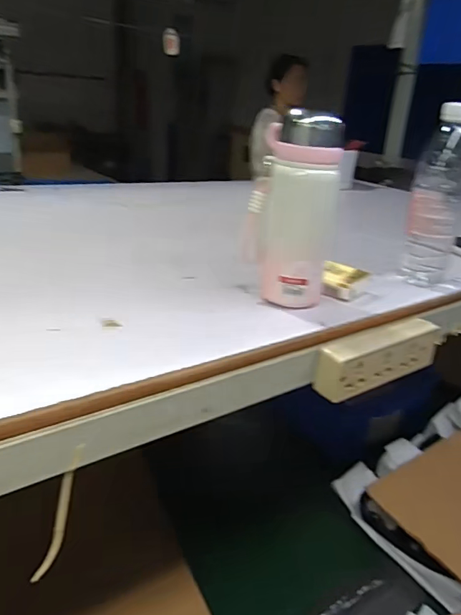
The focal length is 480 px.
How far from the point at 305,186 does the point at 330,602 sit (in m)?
0.60

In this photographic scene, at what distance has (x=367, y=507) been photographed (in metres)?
0.85

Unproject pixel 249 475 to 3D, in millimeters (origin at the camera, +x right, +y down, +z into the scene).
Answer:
(31, 269, 777)

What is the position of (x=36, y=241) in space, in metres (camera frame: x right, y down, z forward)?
(-0.349, -0.119, 0.876)

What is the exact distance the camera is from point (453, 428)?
1.05 meters

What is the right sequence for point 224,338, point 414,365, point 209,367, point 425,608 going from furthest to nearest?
point 425,608 → point 414,365 → point 224,338 → point 209,367

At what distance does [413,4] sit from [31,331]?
1.80 m

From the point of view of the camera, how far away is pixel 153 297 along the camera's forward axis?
53.8 cm

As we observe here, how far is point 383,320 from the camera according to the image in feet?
1.75

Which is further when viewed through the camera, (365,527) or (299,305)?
(365,527)

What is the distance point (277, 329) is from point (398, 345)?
0.14 m

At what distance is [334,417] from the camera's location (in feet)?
3.04

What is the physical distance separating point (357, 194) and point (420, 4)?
673 mm

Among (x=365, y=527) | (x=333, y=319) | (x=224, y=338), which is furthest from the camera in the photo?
(x=365, y=527)

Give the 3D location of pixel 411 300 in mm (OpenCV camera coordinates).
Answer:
(225, -9, 594)

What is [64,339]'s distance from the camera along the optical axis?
1.409ft

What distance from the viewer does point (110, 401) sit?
0.36m

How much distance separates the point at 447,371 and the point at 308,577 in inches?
24.37

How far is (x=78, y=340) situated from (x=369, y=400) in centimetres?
69.8

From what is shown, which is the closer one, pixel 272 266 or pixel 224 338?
pixel 224 338

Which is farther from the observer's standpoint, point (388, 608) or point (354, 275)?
point (388, 608)

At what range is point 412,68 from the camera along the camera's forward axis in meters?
1.68

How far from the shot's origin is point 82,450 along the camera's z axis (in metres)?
0.36
